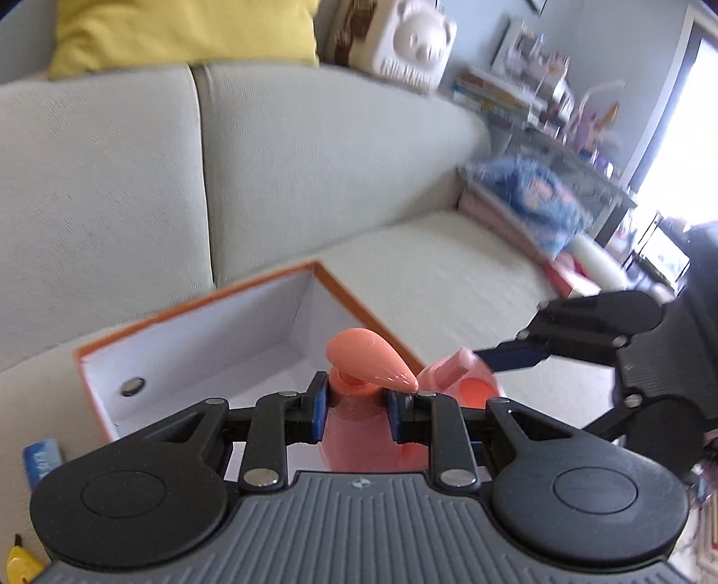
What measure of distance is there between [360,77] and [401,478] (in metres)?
0.652

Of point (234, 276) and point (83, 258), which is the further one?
point (234, 276)

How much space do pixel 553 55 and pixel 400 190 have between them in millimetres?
1175

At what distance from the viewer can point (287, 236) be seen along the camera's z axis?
19.46 inches

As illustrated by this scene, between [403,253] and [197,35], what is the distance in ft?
1.575

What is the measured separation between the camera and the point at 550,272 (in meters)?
0.689

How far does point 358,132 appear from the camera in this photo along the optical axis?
20.80 inches

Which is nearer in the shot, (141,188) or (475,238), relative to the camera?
(141,188)

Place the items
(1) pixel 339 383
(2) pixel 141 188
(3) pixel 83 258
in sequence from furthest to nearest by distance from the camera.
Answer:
(2) pixel 141 188 > (3) pixel 83 258 > (1) pixel 339 383

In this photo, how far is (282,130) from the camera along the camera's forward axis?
16.52 inches

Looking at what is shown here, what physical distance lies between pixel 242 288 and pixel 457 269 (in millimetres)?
451

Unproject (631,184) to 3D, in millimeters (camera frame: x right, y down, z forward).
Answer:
(1592, -675, 1418)

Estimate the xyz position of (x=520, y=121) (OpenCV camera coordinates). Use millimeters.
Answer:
(500, -563, 872)

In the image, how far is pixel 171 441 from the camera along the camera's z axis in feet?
0.232

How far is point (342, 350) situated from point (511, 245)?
77.1cm

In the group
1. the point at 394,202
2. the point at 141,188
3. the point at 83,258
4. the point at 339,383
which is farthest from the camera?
the point at 394,202

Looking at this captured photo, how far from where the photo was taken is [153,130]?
287 mm

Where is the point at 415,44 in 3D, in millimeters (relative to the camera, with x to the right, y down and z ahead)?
(107, -520, 533)

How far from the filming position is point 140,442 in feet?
0.198

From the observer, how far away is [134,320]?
0.333m

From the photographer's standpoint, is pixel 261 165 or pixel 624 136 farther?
pixel 624 136

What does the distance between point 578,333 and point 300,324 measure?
0.826ft

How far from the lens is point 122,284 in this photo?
31.3 cm
